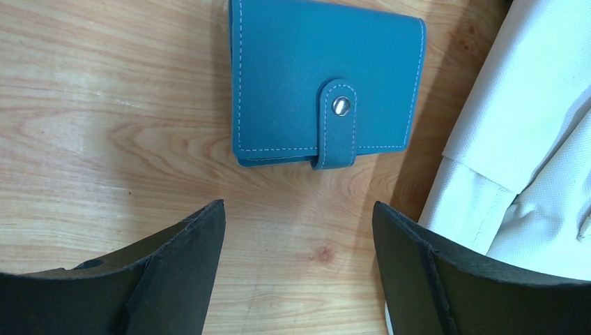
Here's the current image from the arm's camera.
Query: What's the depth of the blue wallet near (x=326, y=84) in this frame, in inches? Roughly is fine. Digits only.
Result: 6
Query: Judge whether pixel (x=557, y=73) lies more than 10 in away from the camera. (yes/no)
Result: no
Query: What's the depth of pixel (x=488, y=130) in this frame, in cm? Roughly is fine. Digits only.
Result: 16
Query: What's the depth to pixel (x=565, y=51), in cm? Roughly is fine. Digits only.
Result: 15
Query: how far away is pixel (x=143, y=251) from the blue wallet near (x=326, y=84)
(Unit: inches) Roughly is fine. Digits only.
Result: 4
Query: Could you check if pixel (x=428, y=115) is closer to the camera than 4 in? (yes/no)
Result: no
